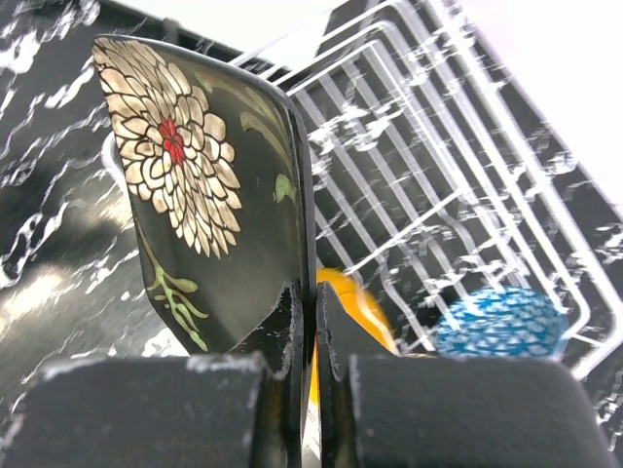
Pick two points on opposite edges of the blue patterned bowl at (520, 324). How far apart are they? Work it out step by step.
Real span ≈ 12.5 cm
Opposite edges: (440, 320), (568, 324)
Apparent span = sqrt((568 - 440)^2 + (324 - 320)^2) = 128 px
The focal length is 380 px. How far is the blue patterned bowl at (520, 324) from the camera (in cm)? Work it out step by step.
Distance = focal length * real span / apparent span = 380 * 12.5 / 128 = 37.1 cm
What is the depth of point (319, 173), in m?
0.43
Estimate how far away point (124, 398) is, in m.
0.03
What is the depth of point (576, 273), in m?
0.49
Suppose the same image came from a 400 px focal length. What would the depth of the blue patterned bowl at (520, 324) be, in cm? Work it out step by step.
Distance = focal length * real span / apparent span = 400 * 12.5 / 128 = 39.1 cm
